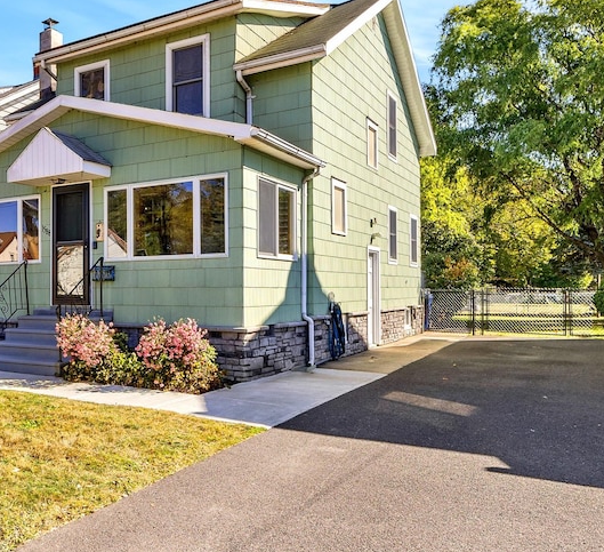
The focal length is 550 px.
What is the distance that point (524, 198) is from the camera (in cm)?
2405

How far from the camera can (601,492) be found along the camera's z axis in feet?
14.0

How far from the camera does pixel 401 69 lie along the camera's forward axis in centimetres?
1588

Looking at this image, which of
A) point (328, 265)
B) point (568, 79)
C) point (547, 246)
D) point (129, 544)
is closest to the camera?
point (129, 544)

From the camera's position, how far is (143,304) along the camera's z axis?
9.49 meters

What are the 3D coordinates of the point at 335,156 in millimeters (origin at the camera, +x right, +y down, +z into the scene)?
(687, -2513, 11473)

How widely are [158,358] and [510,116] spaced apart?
17.6m

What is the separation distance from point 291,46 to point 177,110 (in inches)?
100

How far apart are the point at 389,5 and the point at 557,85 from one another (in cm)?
848

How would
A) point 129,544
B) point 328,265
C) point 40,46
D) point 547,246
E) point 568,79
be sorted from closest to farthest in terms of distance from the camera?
point 129,544
point 328,265
point 40,46
point 568,79
point 547,246

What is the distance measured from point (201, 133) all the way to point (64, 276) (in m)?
4.10

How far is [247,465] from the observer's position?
474 centimetres

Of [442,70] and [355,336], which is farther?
[442,70]

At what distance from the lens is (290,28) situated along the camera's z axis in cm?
1213

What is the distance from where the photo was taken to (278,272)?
966 cm

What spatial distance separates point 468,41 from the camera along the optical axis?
21097 millimetres

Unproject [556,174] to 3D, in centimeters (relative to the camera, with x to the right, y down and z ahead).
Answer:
(1042, -417, 2283)

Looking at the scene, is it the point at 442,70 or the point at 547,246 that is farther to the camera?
the point at 547,246

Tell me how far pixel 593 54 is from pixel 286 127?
1378cm

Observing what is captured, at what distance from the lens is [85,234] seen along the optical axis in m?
10.2

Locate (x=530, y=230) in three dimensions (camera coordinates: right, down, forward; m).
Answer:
(12.85, -2.58, 31.35)

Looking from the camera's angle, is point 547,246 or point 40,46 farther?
point 547,246

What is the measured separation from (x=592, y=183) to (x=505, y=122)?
4230 millimetres
